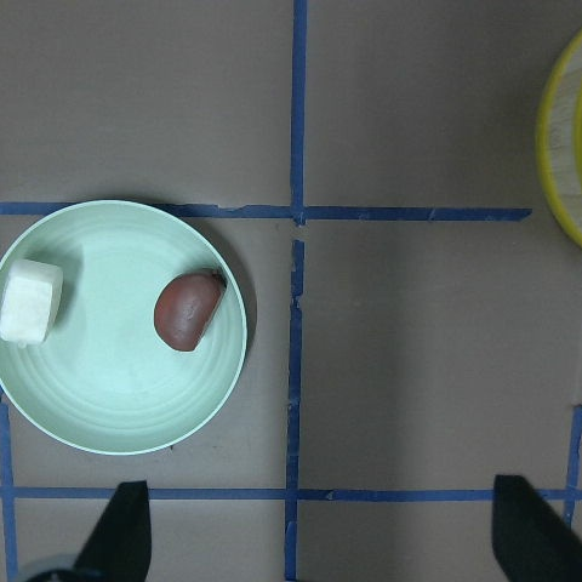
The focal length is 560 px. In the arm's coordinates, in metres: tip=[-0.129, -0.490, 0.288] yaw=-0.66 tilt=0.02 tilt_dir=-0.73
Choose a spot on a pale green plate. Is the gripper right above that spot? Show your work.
Pale green plate: pixel (102, 387)
Spot straight below the gripper: (283, 322)
Gap right in the picture ≈ -0.148 m
Gap up in the picture ≈ -0.049 m
Picture right, in the arm's axes = (cos(yaw), sin(yaw)) = (cos(-0.66), sin(-0.66)) = (0.790, -0.613)
Picture up, in the arm's axes = (-sin(yaw), cos(yaw)) = (0.613, 0.790)
Move = gap right · picture right + gap up · picture up = -0.148 · (0.790, -0.613) + (-0.049) · (0.613, 0.790) = (-0.147, 0.052) m
Target = tip + move = (-0.129, -0.490) + (-0.147, 0.052) = (-0.276, -0.438) m
Distance to move = √((-0.147)² + 0.052²) = 0.156 m
Lined up (within 0.02 m)? 0.156 ≥ 0.02, so no
